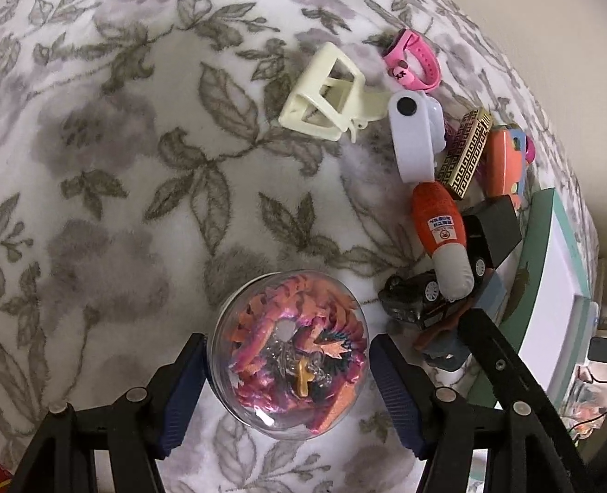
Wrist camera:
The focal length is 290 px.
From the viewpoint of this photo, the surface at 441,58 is 20.9 centimeters away.
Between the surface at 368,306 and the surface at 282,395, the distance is 8.1 centimeters.
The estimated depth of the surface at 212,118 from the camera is 13.4 centimeters.
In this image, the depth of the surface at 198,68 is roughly 13.3 centimeters.
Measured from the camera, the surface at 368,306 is 15.4 centimeters away.
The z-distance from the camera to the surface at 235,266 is 13.2 centimeters.
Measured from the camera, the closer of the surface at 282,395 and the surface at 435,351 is the surface at 282,395.
